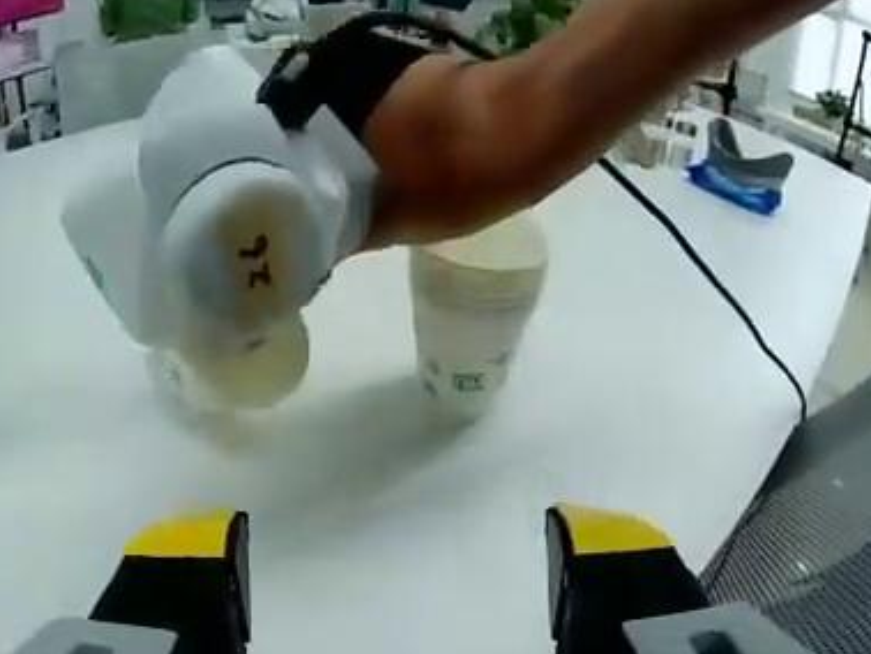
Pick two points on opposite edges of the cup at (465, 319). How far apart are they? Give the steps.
Physical span ~ 6.1 cm
Endpoints: (416, 324), (531, 314)
Span in the image = sqrt((531 - 416)**2 + (324 - 314)**2) = 115 px
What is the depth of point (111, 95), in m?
0.915
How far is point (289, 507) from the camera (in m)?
0.232
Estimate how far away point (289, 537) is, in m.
0.216
